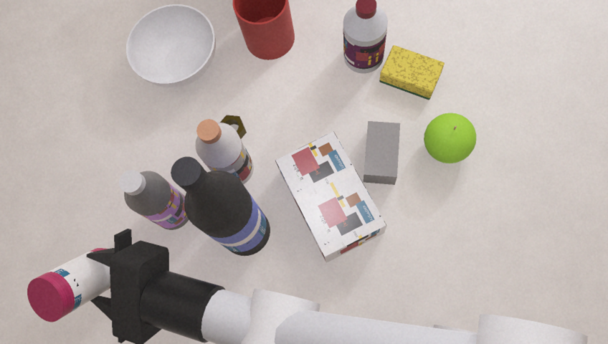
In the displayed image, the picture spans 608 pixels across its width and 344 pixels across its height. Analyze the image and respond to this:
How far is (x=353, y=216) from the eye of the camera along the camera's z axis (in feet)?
2.34

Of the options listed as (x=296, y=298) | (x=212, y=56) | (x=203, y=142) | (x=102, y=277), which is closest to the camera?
(x=296, y=298)

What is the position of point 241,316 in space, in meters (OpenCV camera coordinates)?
(-0.058, 0.136, 0.479)

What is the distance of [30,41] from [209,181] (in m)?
0.62

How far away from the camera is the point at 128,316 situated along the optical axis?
523 millimetres

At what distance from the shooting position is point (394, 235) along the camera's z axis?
0.76 metres

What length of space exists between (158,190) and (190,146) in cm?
16.9

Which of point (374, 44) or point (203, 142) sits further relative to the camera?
point (374, 44)

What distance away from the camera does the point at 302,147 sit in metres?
0.75

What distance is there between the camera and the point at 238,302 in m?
0.49

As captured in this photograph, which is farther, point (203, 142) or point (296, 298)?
point (203, 142)

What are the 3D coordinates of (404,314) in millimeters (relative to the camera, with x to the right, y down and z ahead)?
(143, 204, 722)

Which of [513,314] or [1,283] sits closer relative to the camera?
[513,314]

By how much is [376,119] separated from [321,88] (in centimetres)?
10.6

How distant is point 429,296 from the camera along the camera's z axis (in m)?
0.73

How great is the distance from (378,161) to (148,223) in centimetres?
37.2

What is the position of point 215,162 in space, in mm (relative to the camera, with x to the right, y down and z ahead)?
(-121, -13, 694)

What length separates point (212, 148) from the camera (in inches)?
26.68

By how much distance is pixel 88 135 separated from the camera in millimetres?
853

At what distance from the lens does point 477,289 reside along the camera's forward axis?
2.376 ft

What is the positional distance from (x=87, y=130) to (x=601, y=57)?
2.803ft

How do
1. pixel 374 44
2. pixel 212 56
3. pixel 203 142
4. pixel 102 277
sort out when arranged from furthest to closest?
pixel 212 56 → pixel 374 44 → pixel 203 142 → pixel 102 277

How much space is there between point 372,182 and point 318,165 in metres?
0.10
